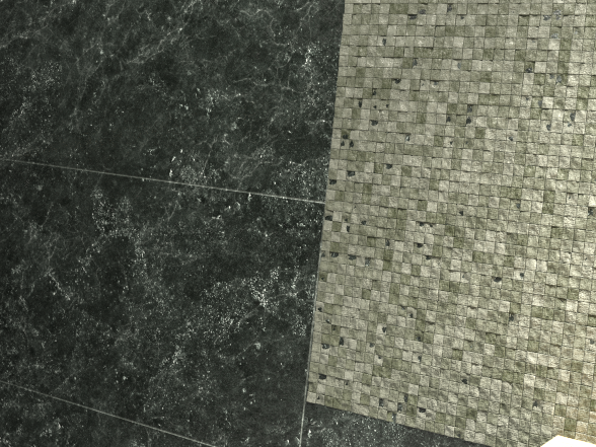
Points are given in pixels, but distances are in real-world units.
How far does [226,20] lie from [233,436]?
882mm

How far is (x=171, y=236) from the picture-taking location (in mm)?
2002

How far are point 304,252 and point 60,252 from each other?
2.29ft

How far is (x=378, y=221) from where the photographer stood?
5.59 feet

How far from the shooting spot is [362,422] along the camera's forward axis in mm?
1727

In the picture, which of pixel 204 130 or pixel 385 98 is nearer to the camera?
pixel 385 98

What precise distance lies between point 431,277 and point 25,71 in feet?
3.94

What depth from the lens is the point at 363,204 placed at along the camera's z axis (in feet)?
5.65

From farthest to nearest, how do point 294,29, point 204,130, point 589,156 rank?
point 204,130 → point 294,29 → point 589,156

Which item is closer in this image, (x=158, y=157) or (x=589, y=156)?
(x=589, y=156)

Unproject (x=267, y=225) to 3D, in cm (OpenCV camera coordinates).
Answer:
(-6, 0, 186)

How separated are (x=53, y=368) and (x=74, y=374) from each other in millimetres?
71

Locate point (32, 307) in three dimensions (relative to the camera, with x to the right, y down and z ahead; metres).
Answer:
(-0.64, 0.20, 2.25)

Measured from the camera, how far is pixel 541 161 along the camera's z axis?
1.52 m

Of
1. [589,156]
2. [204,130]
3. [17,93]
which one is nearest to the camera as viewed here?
[589,156]

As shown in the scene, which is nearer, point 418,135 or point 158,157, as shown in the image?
point 418,135

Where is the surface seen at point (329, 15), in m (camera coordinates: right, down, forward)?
(0.07, -0.41, 1.77)

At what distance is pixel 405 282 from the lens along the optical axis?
167 centimetres

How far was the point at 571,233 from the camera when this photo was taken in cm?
149

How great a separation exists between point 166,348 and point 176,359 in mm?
37

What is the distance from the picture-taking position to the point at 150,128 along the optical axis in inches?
80.3

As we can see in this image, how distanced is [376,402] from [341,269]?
0.27 meters

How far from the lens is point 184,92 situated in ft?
6.51
